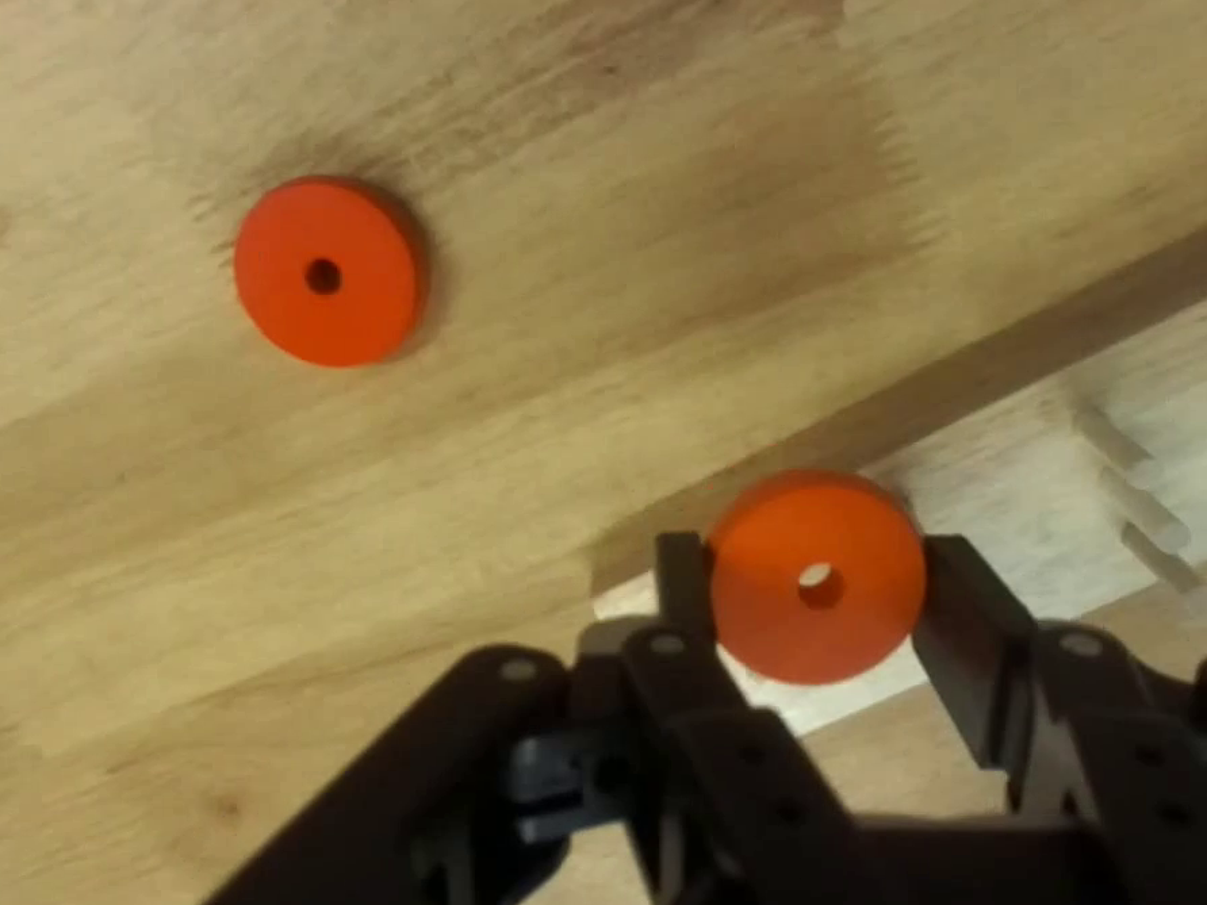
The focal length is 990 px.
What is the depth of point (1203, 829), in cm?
8.6
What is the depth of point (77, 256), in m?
0.20
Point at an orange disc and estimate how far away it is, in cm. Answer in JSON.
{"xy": [816, 537], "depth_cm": 16.1}
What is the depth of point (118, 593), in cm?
23.4
